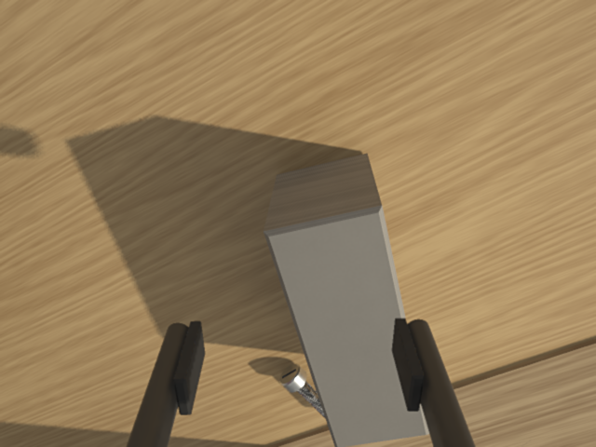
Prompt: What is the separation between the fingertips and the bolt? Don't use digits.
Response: Four inches

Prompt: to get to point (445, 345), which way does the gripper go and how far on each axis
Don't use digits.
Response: Three inches right, three inches down, three inches forward

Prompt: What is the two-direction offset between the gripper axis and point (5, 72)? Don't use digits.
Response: Four inches left, two inches up

